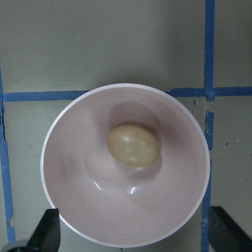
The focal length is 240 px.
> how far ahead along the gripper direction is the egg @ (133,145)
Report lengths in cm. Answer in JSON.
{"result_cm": 8.1}
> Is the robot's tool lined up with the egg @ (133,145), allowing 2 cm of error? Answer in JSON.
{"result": false}
